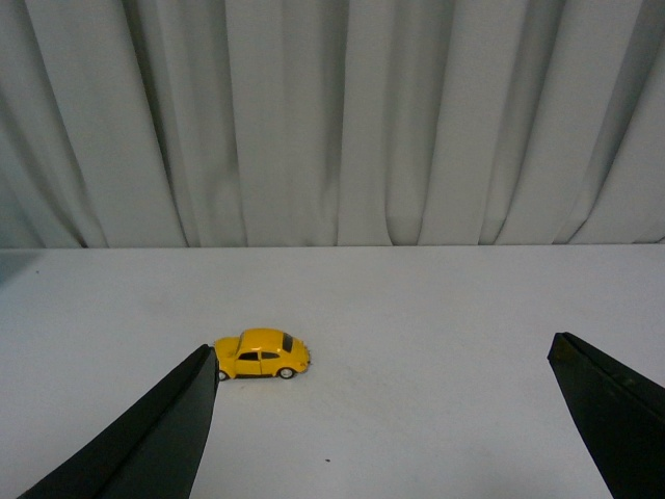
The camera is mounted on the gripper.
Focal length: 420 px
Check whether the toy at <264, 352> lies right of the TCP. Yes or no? no
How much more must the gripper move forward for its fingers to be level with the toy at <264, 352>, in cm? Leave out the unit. 21.9
